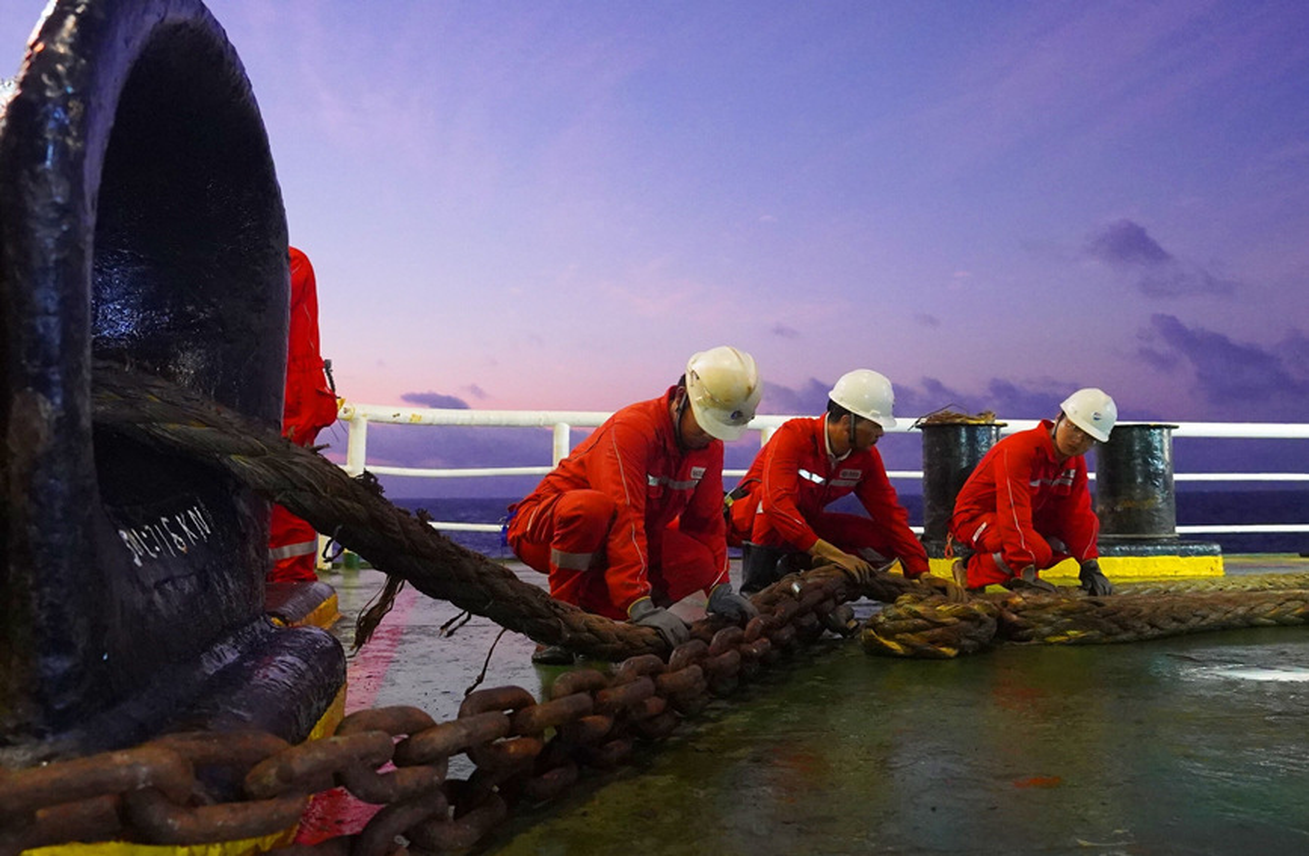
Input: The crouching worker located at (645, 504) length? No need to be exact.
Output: roughly 3 ft
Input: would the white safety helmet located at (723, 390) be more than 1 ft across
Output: no
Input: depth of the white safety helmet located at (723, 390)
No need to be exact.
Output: roughly 12 ft
